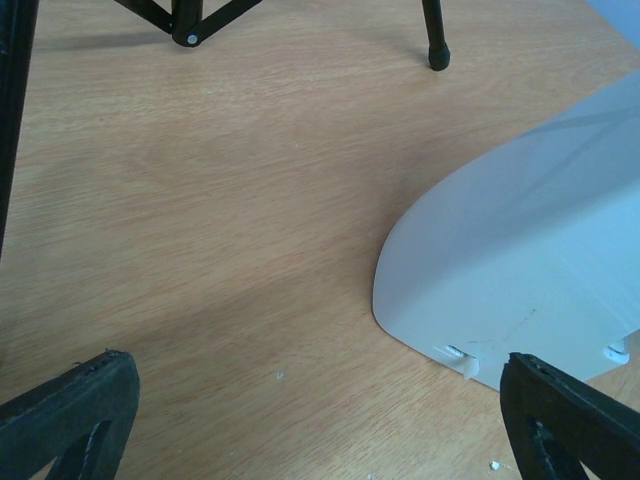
Please report the distance between the lens and point (162, 226). [cm] Leave out the unit.

20.6

Straight-line distance, point (490, 111) to point (162, 226), in cm? Leave out the unit.

30.0

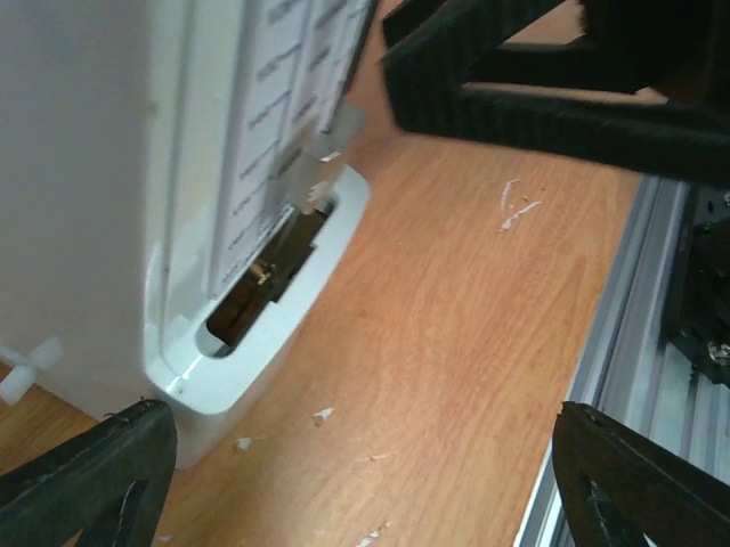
Please report the distance between the lens and point (244, 513). [cm] Leave out the unit.

14.3

Straight-line distance, point (468, 468) to point (696, 173), in cm? Leave out the unit.

14.5

